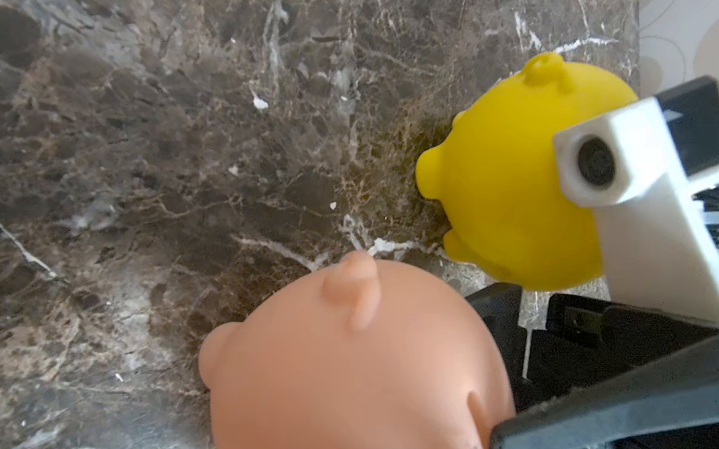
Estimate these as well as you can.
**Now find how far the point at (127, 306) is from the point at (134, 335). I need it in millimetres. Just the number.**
10

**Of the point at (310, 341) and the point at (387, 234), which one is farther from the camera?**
point at (387, 234)

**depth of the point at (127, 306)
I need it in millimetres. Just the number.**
133

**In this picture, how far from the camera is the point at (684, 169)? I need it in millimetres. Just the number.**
155

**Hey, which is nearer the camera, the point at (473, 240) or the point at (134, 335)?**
point at (134, 335)

